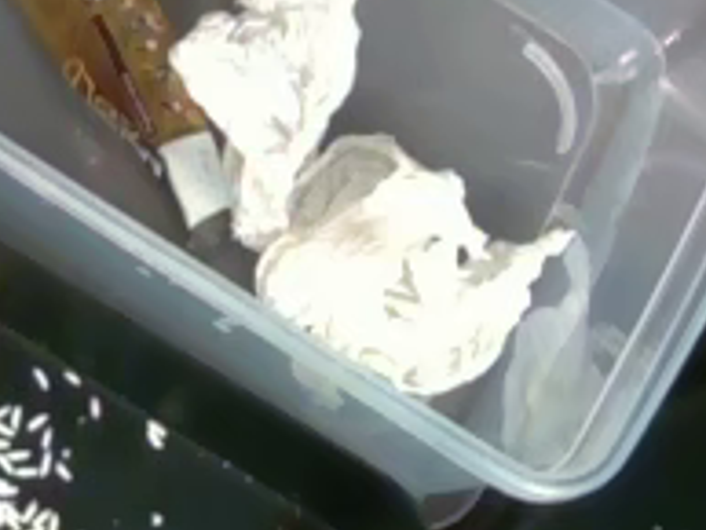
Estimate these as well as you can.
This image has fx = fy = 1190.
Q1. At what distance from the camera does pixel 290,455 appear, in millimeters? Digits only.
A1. 323

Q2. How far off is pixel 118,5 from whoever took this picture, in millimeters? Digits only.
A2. 333

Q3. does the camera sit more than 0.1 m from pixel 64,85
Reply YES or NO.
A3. YES

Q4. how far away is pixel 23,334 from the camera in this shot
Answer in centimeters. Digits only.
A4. 32.4

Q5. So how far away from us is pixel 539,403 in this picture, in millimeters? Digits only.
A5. 323

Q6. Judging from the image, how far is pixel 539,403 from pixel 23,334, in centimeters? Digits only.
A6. 14.1

